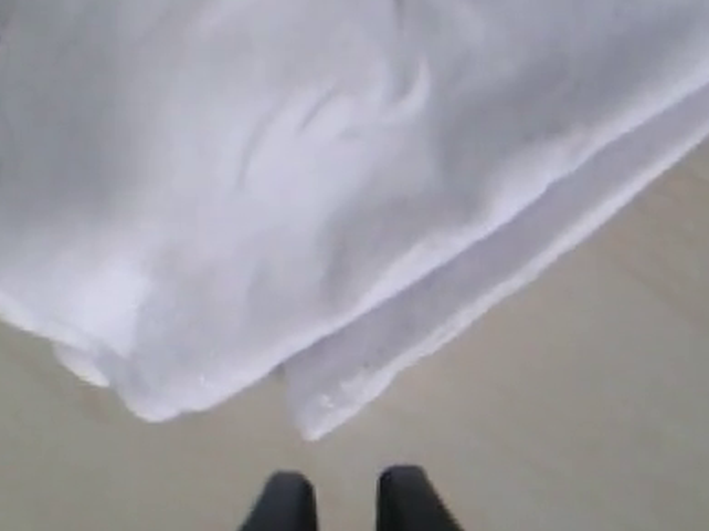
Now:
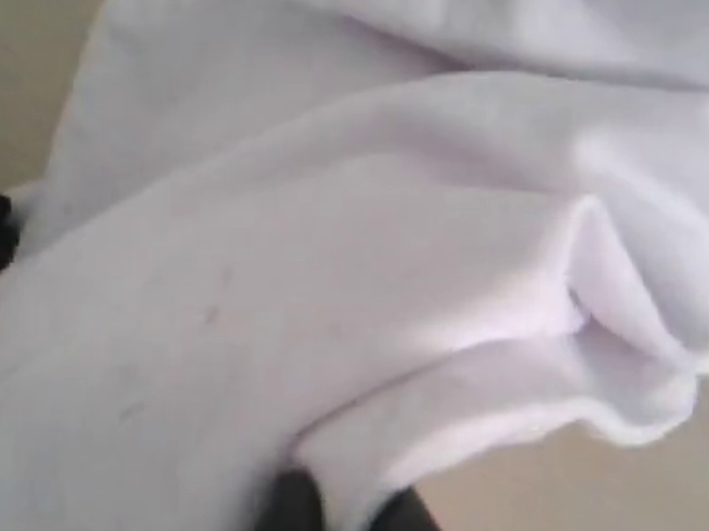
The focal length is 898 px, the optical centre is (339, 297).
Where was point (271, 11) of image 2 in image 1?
out of view
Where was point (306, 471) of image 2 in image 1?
moved
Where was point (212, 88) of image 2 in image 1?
out of view
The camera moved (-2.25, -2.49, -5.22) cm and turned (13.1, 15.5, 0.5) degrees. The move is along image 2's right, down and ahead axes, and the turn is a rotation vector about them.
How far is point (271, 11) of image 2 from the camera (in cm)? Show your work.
In image 1: out of view, so can't triangulate
Depth by eye ≈ 22.9 cm
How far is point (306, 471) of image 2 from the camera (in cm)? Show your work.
In image 1: it moved, so can't triangulate
Depth by eye ≈ 11.5 cm
